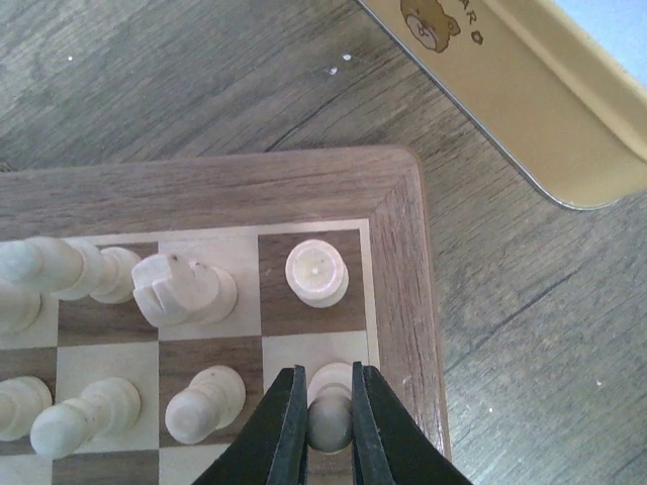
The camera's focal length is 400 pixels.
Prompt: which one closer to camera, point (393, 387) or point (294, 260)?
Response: point (294, 260)

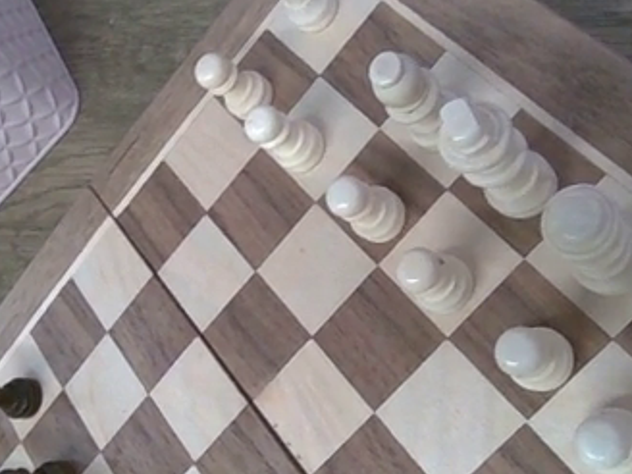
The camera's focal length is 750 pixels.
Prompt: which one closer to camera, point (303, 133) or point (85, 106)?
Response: point (303, 133)

